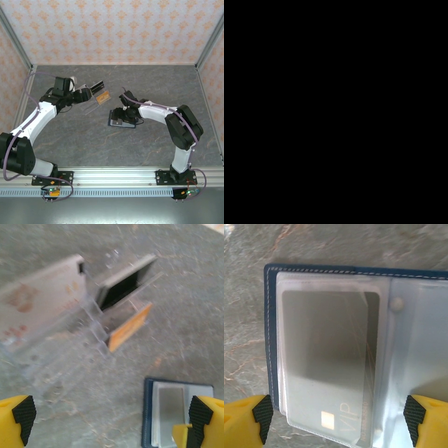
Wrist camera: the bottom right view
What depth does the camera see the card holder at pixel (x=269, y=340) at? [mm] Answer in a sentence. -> From the lens, the card holder at pixel (x=269, y=340) is about 127 millimeters away.
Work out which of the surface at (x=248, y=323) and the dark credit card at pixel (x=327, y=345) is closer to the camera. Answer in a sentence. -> Depth-wise, of the surface at (x=248, y=323) and the dark credit card at pixel (x=327, y=345), the nearer is the dark credit card at pixel (x=327, y=345).
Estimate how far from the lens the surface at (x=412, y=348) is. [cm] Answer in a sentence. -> The camera is separated from the surface at (x=412, y=348) by 8.7 centimeters.
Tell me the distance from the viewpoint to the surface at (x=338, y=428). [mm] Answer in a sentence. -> From the viewpoint of this photo, the surface at (x=338, y=428) is 116 millimeters away.
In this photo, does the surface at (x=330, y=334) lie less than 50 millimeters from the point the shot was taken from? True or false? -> False.
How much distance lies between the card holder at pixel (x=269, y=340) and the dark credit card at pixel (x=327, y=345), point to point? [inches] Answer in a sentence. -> The card holder at pixel (x=269, y=340) and the dark credit card at pixel (x=327, y=345) are 1.9 inches apart.
